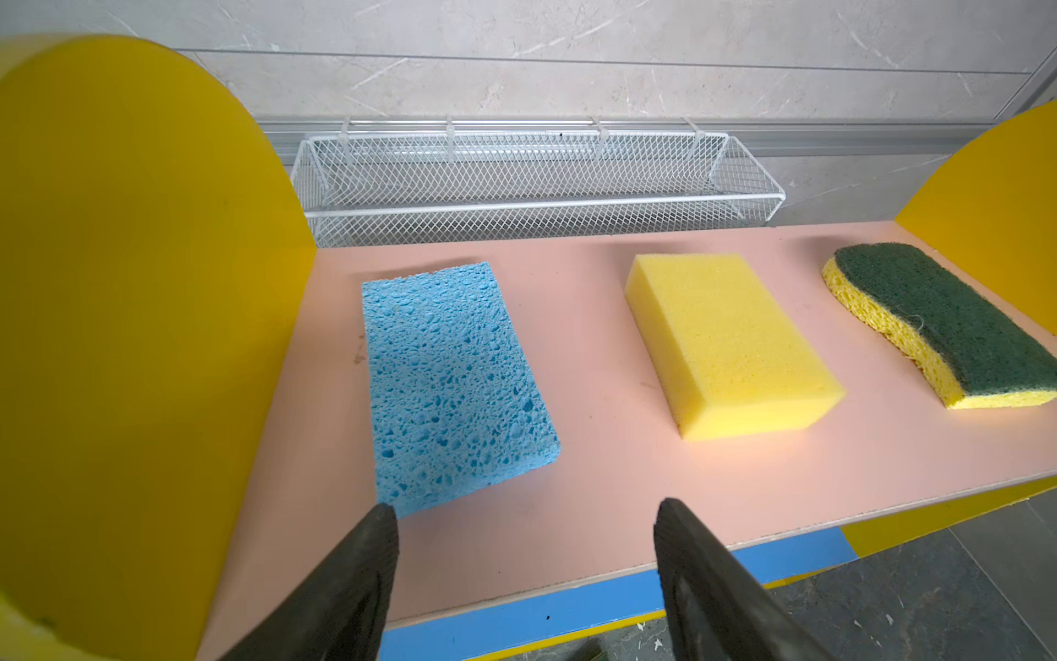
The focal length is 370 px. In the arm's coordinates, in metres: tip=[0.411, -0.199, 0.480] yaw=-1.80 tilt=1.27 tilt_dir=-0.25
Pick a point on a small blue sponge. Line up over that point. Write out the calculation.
Small blue sponge: pixel (464, 430)
Where the gripper would land: (516, 584)
Gap right in the image ≈ -0.024 m
Gap up in the image ≈ 0.049 m
Image right, in the arm's axes = (cos(yaw), sin(yaw)) = (cos(-1.80), sin(-1.80)) = (-0.227, -0.974)
Image up, in the arm's axes = (-sin(yaw), cos(yaw)) = (0.974, -0.227)
Move = gap right · image right + gap up · image up = -0.024 · (-0.227, -0.974) + 0.049 · (0.974, -0.227) = (0.053, 0.012) m
Target = tip + move = (0.411, -0.199) + (0.053, 0.012) = (0.464, -0.187) m
Distance to move = √(0.053² + 0.012²) = 0.054 m
Lined up before the move (within 0.02 m)? 0.054 ≥ 0.02, so no
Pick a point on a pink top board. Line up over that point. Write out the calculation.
Pink top board: pixel (559, 526)
Where the gripper would land: (516, 584)
Gap right in the image ≈ 0.017 m
Gap up in the image ≈ 0.018 m
Image right, in the arm's axes = (cos(yaw), sin(yaw)) = (cos(-1.80), sin(-1.80)) = (-0.227, -0.974)
Image up, in the arm's axes = (-sin(yaw), cos(yaw)) = (0.974, -0.227)
Move = gap right · image right + gap up · image up = 0.017 · (-0.227, -0.974) + 0.018 · (0.974, -0.227) = (0.014, -0.021) m
Target = tip + move = (0.411, -0.199) + (0.014, -0.021) = (0.425, -0.220) m
Distance to move = √(0.014² + (-0.021)²) = 0.025 m
Lined up before the move (within 0.02 m)? 0.025 ≥ 0.02, so no
